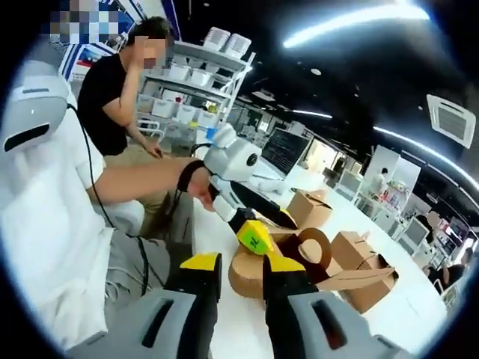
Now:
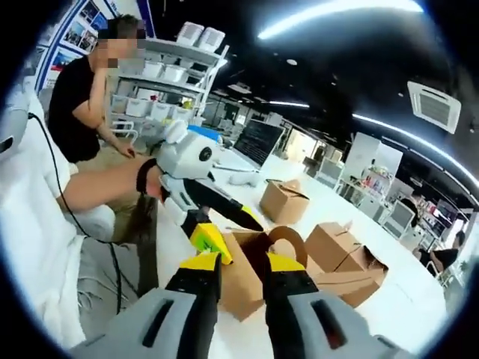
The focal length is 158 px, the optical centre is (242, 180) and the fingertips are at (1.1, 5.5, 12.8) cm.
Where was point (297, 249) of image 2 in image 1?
[323, 249]
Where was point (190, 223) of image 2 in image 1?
[238, 219]
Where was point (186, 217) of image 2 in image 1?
[235, 214]
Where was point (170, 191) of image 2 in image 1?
[220, 190]
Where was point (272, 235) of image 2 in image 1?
[302, 235]
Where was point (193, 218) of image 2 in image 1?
[242, 215]
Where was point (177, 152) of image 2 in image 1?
[228, 156]
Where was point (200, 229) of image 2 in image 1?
[249, 225]
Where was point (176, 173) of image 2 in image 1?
[225, 175]
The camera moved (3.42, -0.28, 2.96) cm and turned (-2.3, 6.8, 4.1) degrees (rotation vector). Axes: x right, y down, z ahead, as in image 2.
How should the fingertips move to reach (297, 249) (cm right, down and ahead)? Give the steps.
In image 1: (323, 249)
Lens distortion: too large to triangulate
Depth by eye ≈ 17.2 cm
Right of the camera ≈ 6.8 cm
Down from the camera ≈ 8.5 cm
Offset = (right, down, depth) − fingertips = (6.8, 8.5, 17.2) − (1.1, 5.5, 12.8) = (5.7, 3.0, 4.4) cm
Is that point where the fingertips would close? no
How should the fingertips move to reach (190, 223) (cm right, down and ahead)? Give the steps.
In image 1: (238, 219)
Lens distortion: too large to triangulate
Depth by eye ≈ 16.2 cm
Right of the camera ≈ -5.6 cm
Down from the camera ≈ 4.7 cm
Offset = (right, down, depth) − fingertips = (-5.6, 4.7, 16.2) − (1.1, 5.5, 12.8) = (-6.7, -0.8, 3.4) cm
Is that point where the fingertips would close? no
